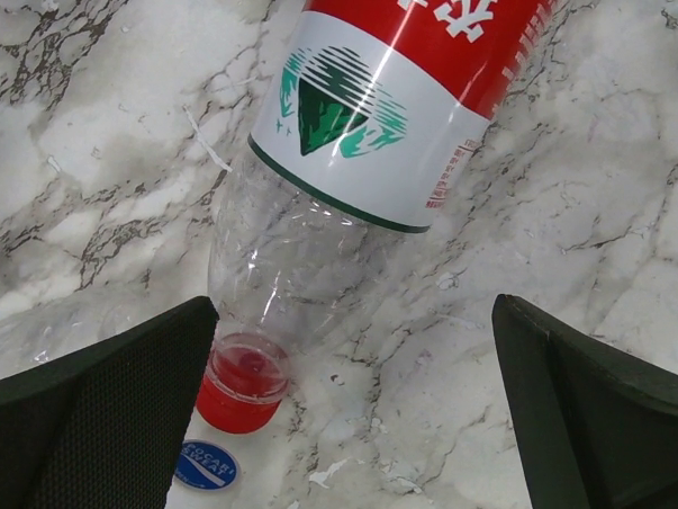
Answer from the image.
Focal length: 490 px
**whats the distance to the blue label at column 208, row 470 from the gripper fingers
(A) 8.1 centimeters
(B) 4.9 centimeters
(C) 13.4 centimeters
(D) 22.3 centimeters**
(A) 8.1 centimeters

